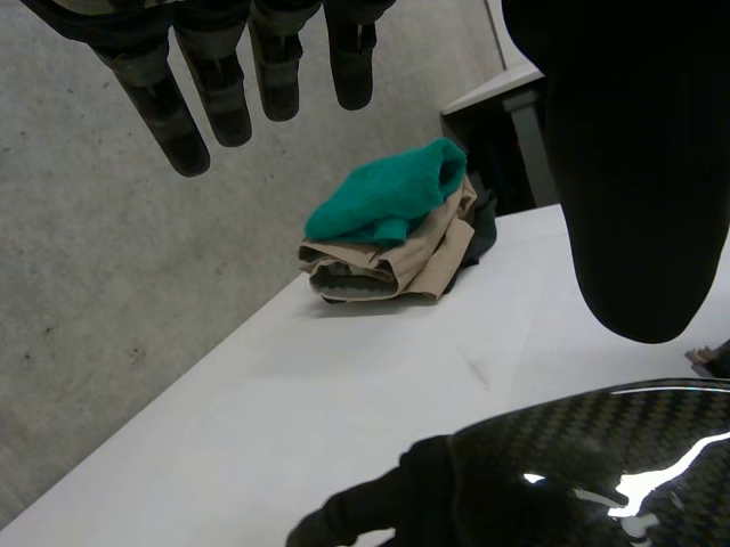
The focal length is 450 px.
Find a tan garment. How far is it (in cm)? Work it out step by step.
Location: (348, 272)
Endpoints: (315, 290), (473, 230)
Span in the image = √((473 - 315)² + (290 - 230)²) = 169 px
Physical span ≈ 23.4 cm
Distance from the camera = focal length × physical span / span in the image = 450 × 23.4 / 169 = 62.3 cm
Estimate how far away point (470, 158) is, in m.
1.908
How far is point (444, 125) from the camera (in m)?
1.717
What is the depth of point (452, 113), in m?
1.741
